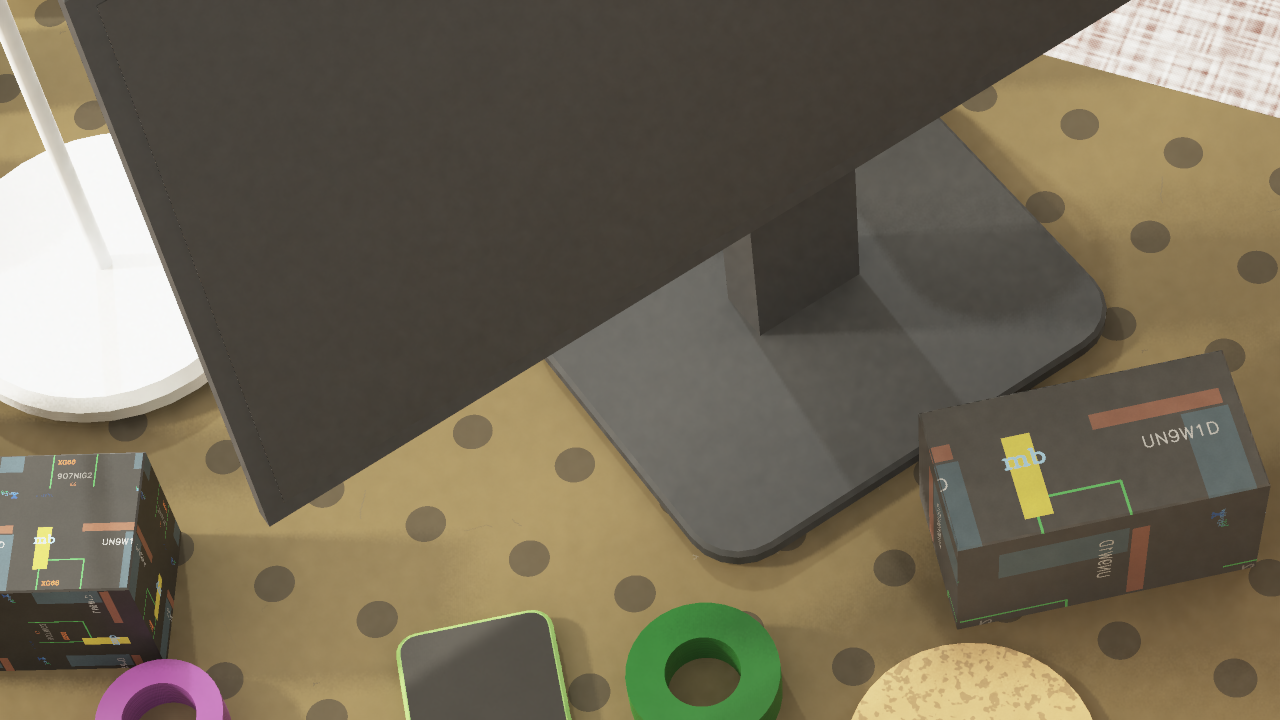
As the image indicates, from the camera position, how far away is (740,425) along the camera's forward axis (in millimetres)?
1311

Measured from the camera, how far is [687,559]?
1289 mm

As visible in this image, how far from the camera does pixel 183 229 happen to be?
1025mm

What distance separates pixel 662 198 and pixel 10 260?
35.9 cm

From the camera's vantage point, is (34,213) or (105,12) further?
(34,213)

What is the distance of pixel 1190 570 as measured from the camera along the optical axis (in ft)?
4.113

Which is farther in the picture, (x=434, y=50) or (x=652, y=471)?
(x=652, y=471)

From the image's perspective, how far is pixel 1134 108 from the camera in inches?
54.97

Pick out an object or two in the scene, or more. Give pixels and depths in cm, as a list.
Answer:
- box [1091,489]: 120.9 cm

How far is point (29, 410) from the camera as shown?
1349 mm

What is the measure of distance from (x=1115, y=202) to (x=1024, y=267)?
2.39 inches

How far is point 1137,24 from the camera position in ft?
7.197

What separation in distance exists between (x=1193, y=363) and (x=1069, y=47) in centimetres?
98.2

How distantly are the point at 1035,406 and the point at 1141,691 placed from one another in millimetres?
126

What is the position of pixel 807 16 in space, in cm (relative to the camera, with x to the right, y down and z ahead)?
(6.5, -13.3, 115.6)

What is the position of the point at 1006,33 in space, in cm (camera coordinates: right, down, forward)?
(15.4, -13.7, 125.3)

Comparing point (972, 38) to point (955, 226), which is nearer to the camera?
point (972, 38)

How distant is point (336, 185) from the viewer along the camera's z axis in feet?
3.470
